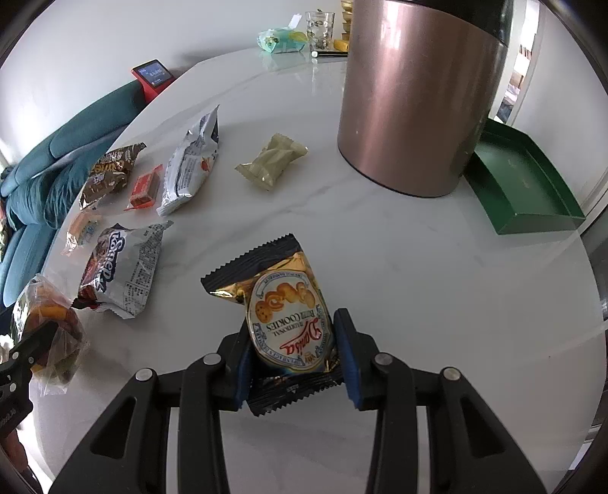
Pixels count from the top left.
**Question:** What's the camera depth reading for the spot at pixel (374, 130)? Answer in cm. Just the number.
**Answer:** 16.3

**Question:** What's the range from the camera to the spot at pixel (344, 361)? Answer in cm. Just the number.
**Answer:** 8.6

**Question:** Work out how far the spot at pixel (192, 81) is from the camera's viewpoint. Answer in cm. Just the number.
**Answer:** 41.0

**Question:** Compute the depth of the spot at pixel (425, 338) in camera coordinates. Answer in cm. Just the number.
**Answer:** 13.3

